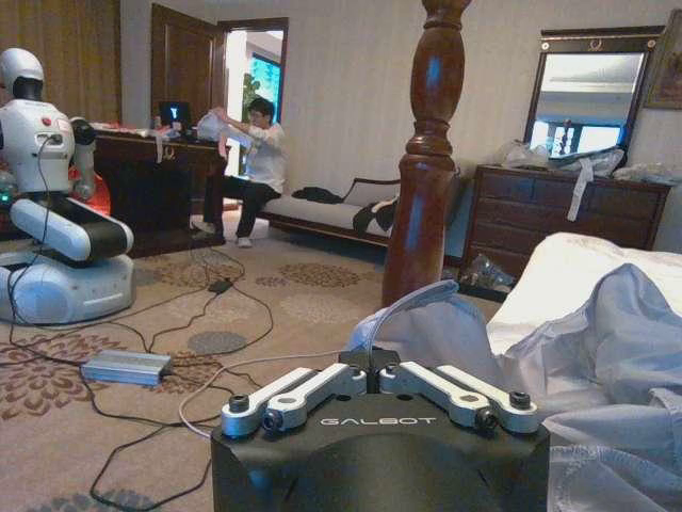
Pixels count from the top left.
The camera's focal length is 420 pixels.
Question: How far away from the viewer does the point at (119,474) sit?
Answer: Around 104 cm.

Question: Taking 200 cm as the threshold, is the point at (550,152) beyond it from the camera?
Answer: Yep.

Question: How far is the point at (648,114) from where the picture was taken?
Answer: Around 291 cm.

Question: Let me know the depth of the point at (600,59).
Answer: Around 295 cm.

